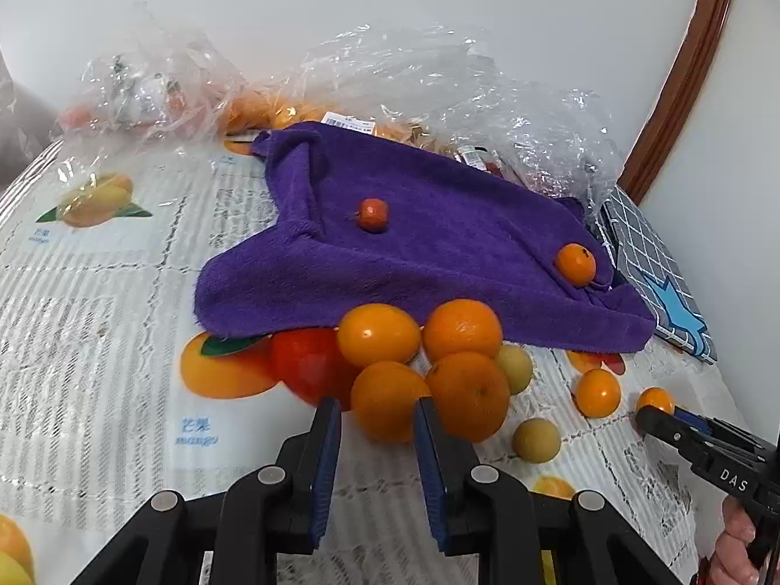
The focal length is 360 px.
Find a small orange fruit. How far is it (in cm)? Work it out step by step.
Position in the image: (386, 391)
Opposite edges: (370, 437), (402, 364)
Apparent size = √((402 - 370)² + (437 - 364)²) = 80 px
Physical size ≈ 3.2 cm
Distance = focal length · physical size / apparent size = 360 · 3.2 / 80 = 14.4 cm
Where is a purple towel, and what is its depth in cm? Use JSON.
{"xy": [467, 234], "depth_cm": 30.2}
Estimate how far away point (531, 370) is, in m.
0.18
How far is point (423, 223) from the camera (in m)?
0.29
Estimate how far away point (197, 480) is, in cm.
10.8
